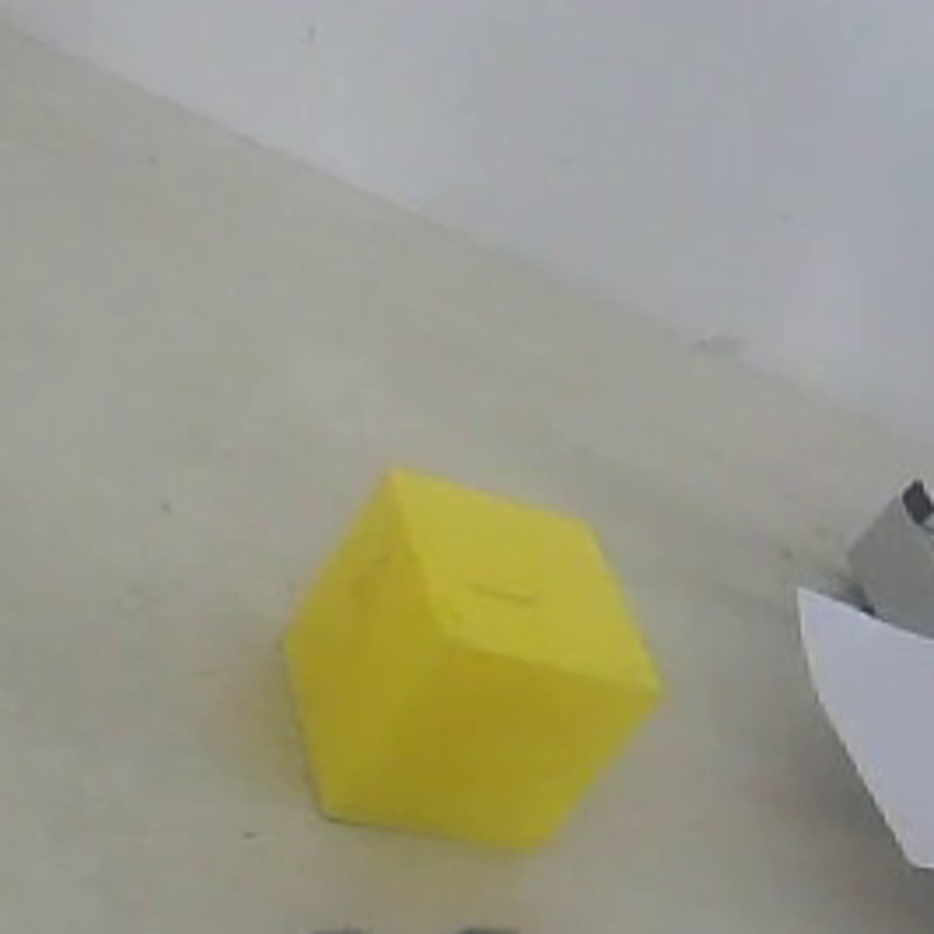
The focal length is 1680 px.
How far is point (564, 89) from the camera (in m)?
0.653
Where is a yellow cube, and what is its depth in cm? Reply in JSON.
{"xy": [467, 662], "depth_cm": 36.6}
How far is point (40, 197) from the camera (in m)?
0.541
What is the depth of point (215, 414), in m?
0.499
